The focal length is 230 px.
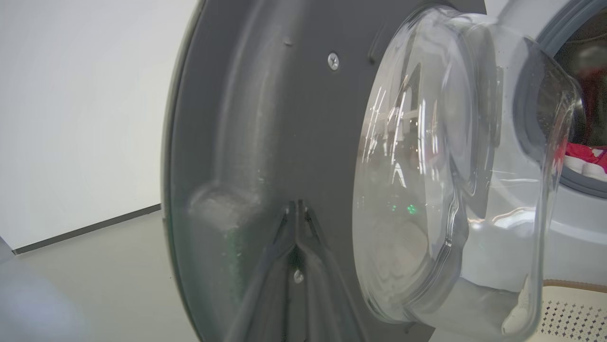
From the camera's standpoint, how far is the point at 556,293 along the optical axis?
369 mm
